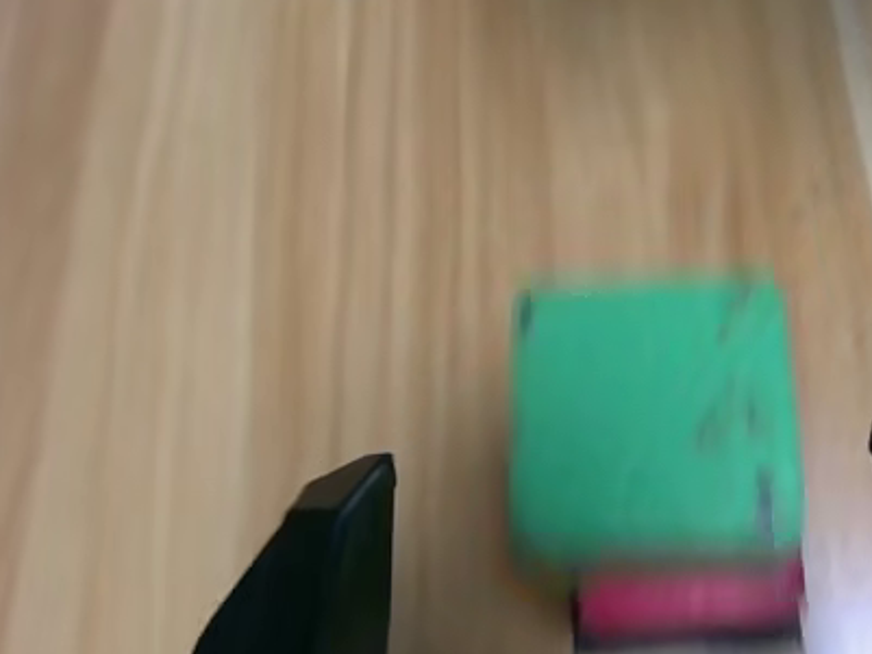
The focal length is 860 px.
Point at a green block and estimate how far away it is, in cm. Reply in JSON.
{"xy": [653, 396], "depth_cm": 12.7}
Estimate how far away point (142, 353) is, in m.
0.224
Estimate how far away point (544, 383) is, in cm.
13.0
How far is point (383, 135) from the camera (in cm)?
24.1
